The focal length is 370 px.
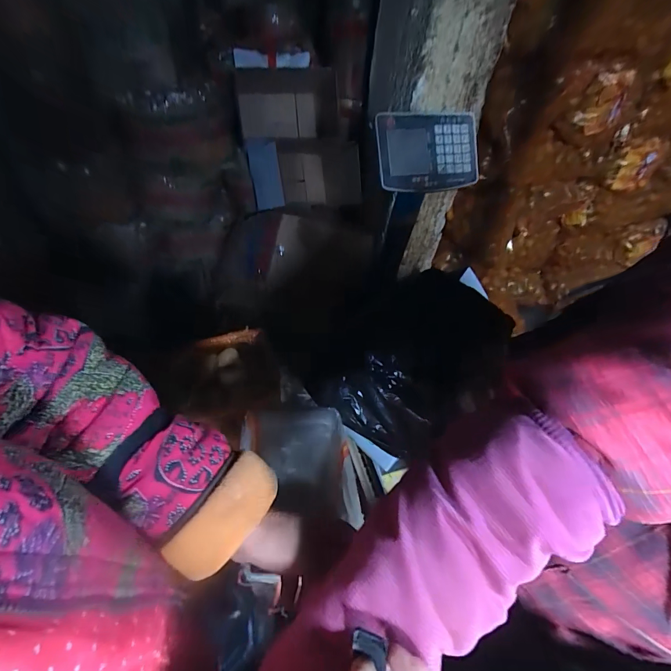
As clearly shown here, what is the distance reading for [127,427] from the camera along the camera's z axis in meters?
0.287

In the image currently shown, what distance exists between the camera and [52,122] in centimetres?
139.3

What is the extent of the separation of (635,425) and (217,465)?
291 millimetres

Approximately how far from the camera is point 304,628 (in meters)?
0.240

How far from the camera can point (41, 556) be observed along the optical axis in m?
0.177

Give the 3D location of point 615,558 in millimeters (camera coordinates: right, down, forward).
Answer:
(278, 221, 363)

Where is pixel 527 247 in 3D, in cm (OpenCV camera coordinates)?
(93.0, -42.5, 176.7)

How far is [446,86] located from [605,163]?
87.1 cm

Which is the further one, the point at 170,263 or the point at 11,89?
the point at 170,263

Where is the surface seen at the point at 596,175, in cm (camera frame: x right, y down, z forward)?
(115.9, -70.9, 161.9)

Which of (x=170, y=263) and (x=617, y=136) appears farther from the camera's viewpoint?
(x=170, y=263)

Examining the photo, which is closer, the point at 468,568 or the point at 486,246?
the point at 468,568

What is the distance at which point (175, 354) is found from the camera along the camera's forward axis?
0.823m

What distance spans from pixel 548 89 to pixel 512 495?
151.1 cm

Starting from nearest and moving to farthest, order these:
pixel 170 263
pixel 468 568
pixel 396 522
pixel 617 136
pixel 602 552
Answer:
pixel 468 568 < pixel 396 522 < pixel 602 552 < pixel 617 136 < pixel 170 263

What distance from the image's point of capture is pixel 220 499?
0.925 feet

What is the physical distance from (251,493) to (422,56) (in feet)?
4.508

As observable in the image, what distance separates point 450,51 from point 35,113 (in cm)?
149.3

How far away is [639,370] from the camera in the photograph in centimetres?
21.5

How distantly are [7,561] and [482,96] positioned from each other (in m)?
1.619

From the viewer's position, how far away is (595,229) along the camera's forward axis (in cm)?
177.3

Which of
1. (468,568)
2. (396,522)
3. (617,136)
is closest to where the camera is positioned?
(468,568)

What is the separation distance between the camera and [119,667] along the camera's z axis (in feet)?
0.637
